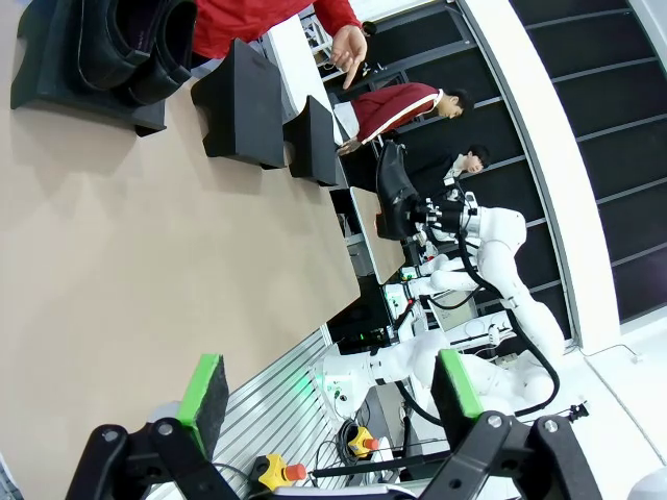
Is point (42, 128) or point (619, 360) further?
point (619, 360)

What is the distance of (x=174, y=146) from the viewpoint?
0.58m

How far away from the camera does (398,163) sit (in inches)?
39.67

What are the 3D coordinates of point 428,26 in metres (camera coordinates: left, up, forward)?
(-1.251, 2.973, 4.173)

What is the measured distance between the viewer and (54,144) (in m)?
0.35

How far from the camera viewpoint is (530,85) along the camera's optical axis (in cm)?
355.5

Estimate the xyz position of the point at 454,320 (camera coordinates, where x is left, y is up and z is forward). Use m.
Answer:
(-1.084, -0.573, 3.196)

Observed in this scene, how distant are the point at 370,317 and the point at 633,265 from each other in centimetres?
342.5

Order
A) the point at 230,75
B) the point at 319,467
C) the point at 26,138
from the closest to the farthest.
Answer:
the point at 26,138 < the point at 230,75 < the point at 319,467

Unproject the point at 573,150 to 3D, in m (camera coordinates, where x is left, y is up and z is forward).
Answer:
(-2.668, 1.163, 3.476)

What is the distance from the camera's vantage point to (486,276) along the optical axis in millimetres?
918

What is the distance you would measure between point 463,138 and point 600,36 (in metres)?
2.25

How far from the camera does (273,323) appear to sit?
726 millimetres

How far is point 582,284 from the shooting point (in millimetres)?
3609

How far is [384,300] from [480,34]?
3.61 meters

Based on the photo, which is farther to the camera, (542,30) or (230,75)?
(542,30)

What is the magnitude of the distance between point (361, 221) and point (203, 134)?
1558 millimetres

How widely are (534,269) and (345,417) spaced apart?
383.8 centimetres

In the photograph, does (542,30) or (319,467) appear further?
(542,30)

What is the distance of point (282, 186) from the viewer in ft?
3.14

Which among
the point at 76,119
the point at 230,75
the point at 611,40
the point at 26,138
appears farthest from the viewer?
the point at 611,40

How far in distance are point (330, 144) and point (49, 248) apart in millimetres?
958

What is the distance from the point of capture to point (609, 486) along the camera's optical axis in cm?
173.2
